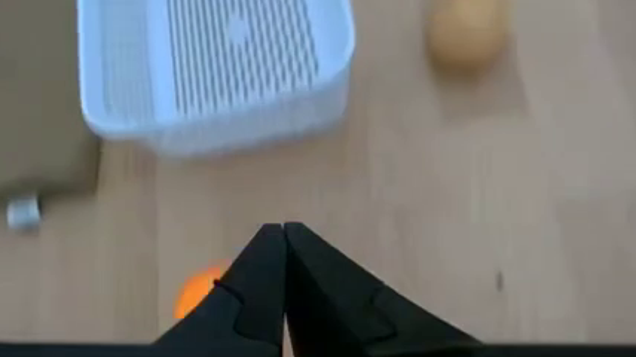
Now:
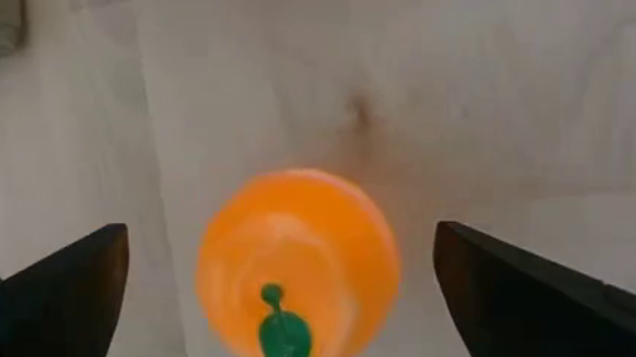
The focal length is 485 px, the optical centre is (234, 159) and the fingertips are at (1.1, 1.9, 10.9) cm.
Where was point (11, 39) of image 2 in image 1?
[89, 189]
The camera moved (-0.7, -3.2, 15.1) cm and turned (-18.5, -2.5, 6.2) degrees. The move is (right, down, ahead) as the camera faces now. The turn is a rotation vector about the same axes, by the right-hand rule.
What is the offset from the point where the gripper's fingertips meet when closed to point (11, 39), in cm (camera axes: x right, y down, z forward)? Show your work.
Match in image 1: (89, 189)
Lens distortion: small
With the camera's turn undone = (89, 189) rotated by (18.5, 2.5, -6.2) degrees = (104, 45)
Parallax in x = 104 - 11 = 93 px
Pixels from centre = 104 - 234 = -130 px
Depth = (focal length * move right - pixels from centre * move ahead) / parallax = (485 * (-0.7) - (-130) * 15.1) / 93 = (-339.5 - (-1963)) / 93 = 1623.5 / 93 = 17.5 cm
Right of the camera = (x - centre x) * depth / focal length = (11 - 234) * 17.5 / 485 = -8.0 cm
Down from the camera = (y - centre y) * depth / focal length = (39 - 159) * 17.5 / 485 = -4.3 cm
From the fingertips = (right, down, depth) - fingertips = (-8.0, -4.3, 17.5) - (1.1, 1.9, 10.9) = (-9.1, -6.2, 6.6) cm
Between the fingers? no
